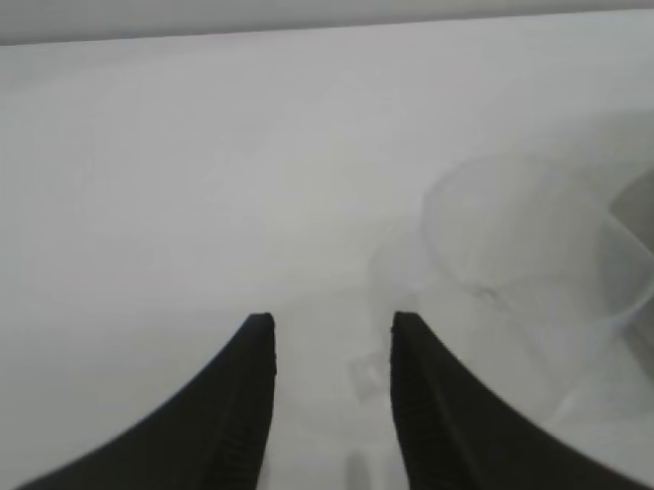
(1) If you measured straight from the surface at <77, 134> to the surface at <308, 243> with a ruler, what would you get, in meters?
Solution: 0.191 m
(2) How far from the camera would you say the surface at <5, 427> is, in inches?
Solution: 8.2 in
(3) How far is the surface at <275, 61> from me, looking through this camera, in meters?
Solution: 0.410 m
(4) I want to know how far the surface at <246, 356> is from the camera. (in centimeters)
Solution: 9.7 cm
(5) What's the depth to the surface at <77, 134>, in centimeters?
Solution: 35.3 cm
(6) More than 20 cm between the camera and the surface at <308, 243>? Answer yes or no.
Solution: yes
